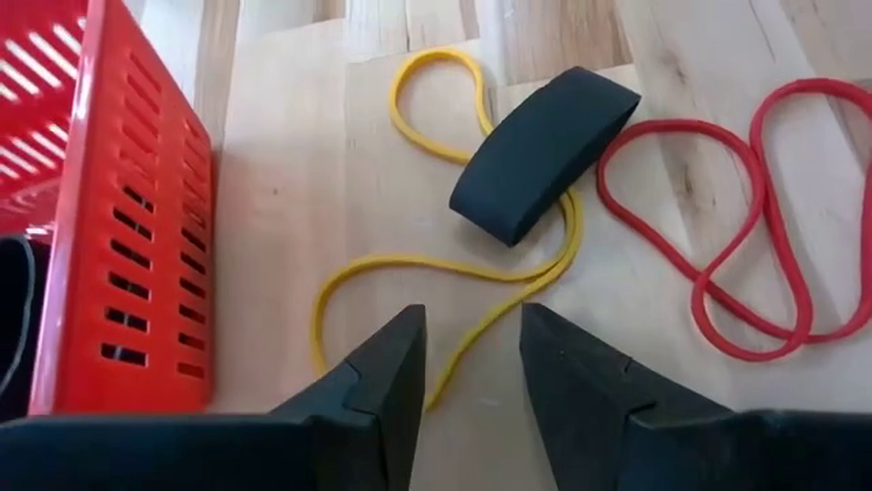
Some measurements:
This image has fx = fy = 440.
For the fingers to point straight at the red basket seen at <106, 175>, how much horizontal and vertical travel is needed?
Just 0.077 m left and 0.039 m up.
What's the z-distance of the red basket seen at <106, 175> from the camera?
I'd say 0.088 m.
